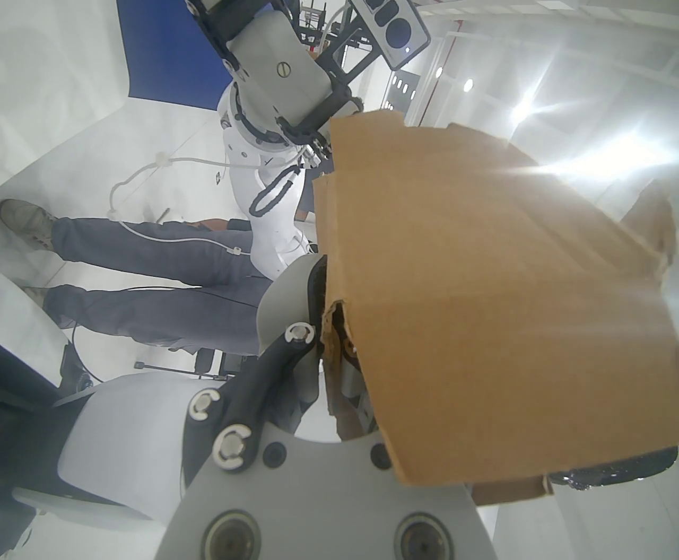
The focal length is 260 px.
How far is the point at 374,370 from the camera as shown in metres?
0.065

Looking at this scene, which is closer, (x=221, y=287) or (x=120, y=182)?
(x=221, y=287)

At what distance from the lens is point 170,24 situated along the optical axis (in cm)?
38.2

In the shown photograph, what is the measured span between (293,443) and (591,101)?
587.4cm

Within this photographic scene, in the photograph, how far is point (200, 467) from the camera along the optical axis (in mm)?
59

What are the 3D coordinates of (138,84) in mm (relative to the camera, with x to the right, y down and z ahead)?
(-343, -352, 425)

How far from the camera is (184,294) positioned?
86.1 centimetres

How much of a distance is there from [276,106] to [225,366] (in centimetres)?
291.6

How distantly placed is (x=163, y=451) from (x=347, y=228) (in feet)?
1.408

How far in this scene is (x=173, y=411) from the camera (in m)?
0.375

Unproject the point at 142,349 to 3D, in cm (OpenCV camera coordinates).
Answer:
(-138.7, 51.7, 183.0)

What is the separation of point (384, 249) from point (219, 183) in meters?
3.479

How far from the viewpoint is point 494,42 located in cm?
470.3

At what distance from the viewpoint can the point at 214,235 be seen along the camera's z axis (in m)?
0.903

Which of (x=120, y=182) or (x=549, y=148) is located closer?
(x=120, y=182)

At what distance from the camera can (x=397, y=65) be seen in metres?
0.187
